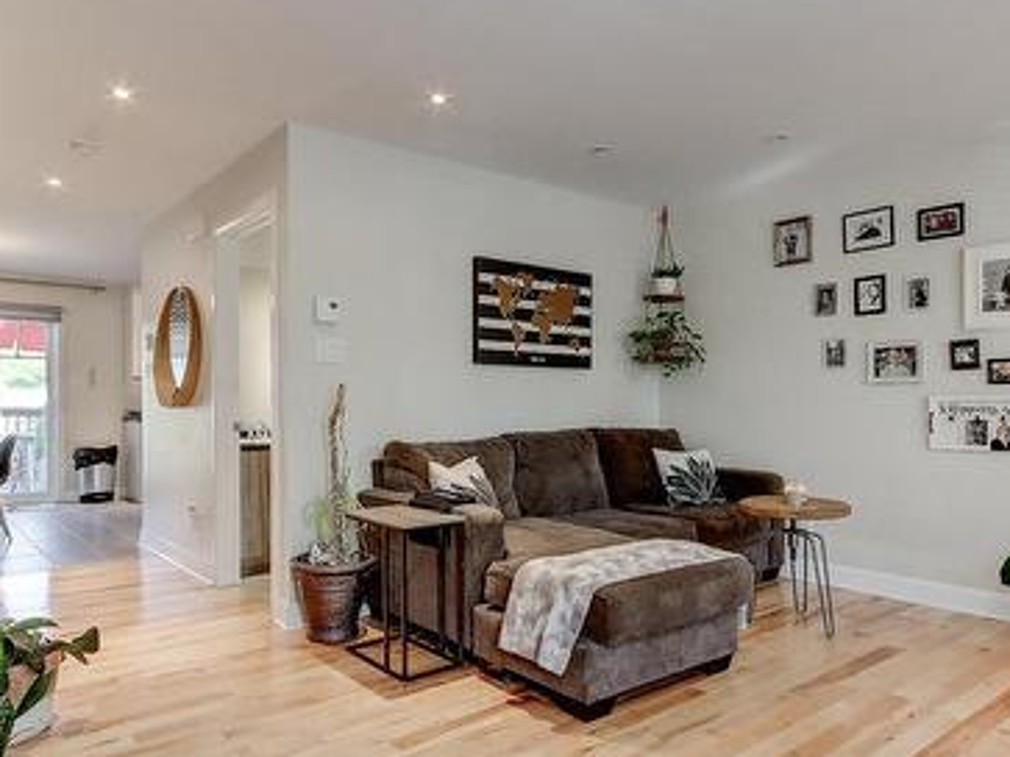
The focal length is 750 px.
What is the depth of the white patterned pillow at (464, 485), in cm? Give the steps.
Endpoints: (427, 475), (496, 493)
True size ≈ 32.4 cm
Size in pixels = √((496 - 427)² + (493 - 475)²) = 71 px
Distance = focal length · true size / size in pixels = 750 · 32.4 / 71 = 342.3 cm
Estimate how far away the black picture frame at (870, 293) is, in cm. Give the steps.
Endpoints: (870, 275), (870, 316)
True size ≈ 22.4 cm
Size in pixels = 316 - 275 = 41 px
Distance = focal length · true size / size in pixels = 750 · 22.4 / 41 = 409.8 cm
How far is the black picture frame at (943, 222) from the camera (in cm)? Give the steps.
Endpoints: (915, 225), (965, 218)
True size ≈ 25.7 cm
Size in pixels = √((965 - 915)² + (225 - 218)²) = 50 px
Distance = focal length · true size / size in pixels = 750 · 25.7 / 50 = 385.5 cm
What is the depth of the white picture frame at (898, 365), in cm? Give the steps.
Endpoints: (866, 362), (923, 362)
True size ≈ 30.4 cm
Size in pixels = 923 - 866 = 57 px
Distance = focal length · true size / size in pixels = 750 · 30.4 / 57 = 400.0 cm
